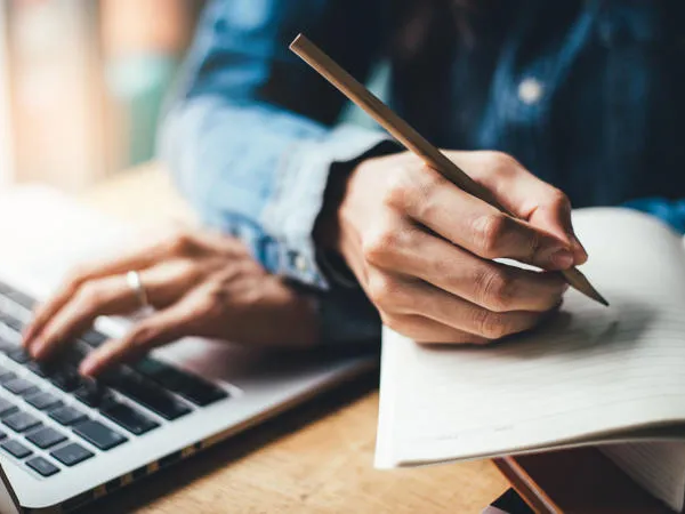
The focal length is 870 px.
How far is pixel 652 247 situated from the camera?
555 millimetres

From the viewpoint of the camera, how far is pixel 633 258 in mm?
545

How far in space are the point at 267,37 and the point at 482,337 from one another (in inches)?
21.3

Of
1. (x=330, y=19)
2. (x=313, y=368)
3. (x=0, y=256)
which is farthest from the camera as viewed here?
(x=330, y=19)

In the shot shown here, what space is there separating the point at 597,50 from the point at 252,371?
0.50 m

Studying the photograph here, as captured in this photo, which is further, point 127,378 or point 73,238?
point 73,238

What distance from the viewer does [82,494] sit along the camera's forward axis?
0.47 m

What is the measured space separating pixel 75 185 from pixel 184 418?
1012 millimetres

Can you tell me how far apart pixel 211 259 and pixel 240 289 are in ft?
0.16

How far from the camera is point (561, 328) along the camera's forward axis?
491 millimetres

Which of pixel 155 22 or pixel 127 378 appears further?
pixel 155 22

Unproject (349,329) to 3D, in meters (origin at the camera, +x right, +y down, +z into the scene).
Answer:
(0.01, 0.05, 0.63)

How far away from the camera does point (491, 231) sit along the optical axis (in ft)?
1.48

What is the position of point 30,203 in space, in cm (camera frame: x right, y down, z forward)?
(-34, -6, 94)

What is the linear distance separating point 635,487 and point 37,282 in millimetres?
523

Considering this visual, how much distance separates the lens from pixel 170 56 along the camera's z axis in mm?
1566

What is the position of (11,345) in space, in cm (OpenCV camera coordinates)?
(-24, 6, 63)

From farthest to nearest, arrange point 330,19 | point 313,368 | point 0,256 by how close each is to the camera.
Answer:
point 330,19, point 0,256, point 313,368

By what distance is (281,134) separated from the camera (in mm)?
748

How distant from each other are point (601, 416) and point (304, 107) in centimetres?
62

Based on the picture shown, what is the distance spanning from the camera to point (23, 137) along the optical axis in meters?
1.35

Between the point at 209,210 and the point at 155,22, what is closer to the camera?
the point at 209,210

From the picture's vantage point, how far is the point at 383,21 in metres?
1.00
